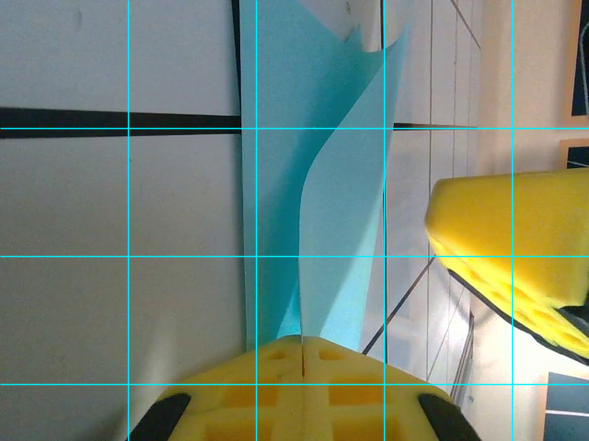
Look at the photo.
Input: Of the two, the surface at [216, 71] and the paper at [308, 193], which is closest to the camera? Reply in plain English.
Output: Between the surface at [216, 71] and the paper at [308, 193], the lens is nearest to the surface at [216, 71].
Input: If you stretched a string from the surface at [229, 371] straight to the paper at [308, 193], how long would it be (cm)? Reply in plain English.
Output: Going straight from the surface at [229, 371] to the paper at [308, 193] covers 5.4 cm.
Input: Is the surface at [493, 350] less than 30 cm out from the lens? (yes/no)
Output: No.
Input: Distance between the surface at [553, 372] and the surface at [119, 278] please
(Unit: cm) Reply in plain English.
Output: Between the surface at [553, 372] and the surface at [119, 278], the distance is 71.1 cm.
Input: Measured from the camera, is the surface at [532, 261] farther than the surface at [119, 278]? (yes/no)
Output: Yes.
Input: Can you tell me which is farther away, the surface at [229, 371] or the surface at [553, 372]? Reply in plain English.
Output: From the camera's viewpoint, the farther of the surface at [229, 371] and the surface at [553, 372] is the surface at [553, 372].
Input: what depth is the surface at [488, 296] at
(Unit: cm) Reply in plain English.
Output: The distance between the camera and the surface at [488, 296] comes out to 11.9 cm.
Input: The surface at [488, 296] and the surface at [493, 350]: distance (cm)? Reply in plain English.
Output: The Euclidean distance from the surface at [488, 296] to the surface at [493, 350] measures 59.5 cm.
